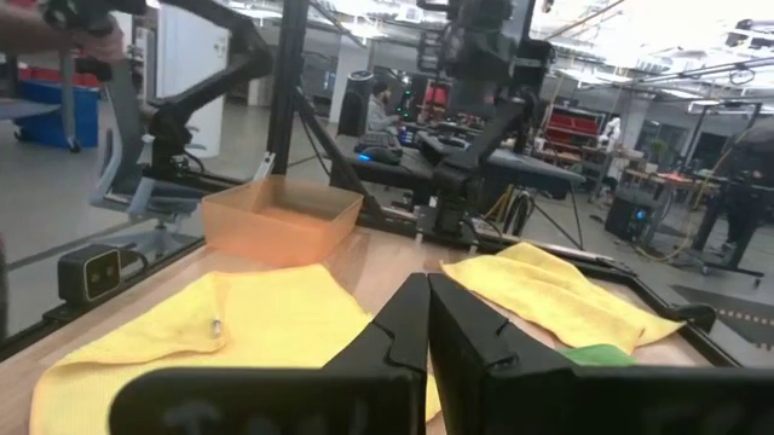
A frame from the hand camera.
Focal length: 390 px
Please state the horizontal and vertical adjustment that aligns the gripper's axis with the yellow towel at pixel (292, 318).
Left 4.6 in, down 7.7 in.
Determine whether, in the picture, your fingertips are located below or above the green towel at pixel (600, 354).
Above.
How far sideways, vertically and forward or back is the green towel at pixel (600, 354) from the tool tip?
Right 9.0 in, down 9.5 in, forward 10.4 in.
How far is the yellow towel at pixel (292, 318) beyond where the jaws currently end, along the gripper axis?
Approximately 10.6 in.
